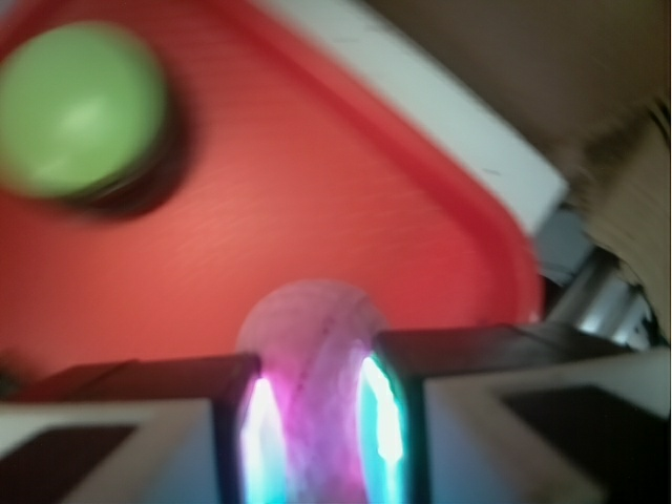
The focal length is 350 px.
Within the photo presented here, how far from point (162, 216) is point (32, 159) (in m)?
0.056

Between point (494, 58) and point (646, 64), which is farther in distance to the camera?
point (494, 58)

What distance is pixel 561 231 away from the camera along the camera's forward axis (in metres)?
0.184

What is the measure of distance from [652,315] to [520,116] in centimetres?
13.2

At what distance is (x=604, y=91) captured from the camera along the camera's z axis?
0.138 m

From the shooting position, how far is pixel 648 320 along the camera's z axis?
0.572 ft

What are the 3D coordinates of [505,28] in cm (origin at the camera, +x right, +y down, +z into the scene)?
(8.4, -10.3, 14.6)

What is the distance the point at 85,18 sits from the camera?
6.36 inches

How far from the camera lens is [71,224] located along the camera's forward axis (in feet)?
0.520

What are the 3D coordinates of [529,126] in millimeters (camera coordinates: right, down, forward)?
(115, -71, 182)

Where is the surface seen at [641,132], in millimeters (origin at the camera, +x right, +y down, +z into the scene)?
(181, -70, 175)

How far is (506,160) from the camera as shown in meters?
0.183

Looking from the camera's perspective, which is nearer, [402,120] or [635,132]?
[402,120]

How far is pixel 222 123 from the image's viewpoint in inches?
6.50

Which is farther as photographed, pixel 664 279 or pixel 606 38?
pixel 664 279

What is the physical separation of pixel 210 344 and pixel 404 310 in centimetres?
9.5

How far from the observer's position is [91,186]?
5.13 inches

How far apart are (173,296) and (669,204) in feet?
0.838

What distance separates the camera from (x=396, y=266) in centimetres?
17.1

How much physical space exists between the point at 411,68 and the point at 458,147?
0.049m

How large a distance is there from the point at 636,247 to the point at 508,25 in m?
0.123
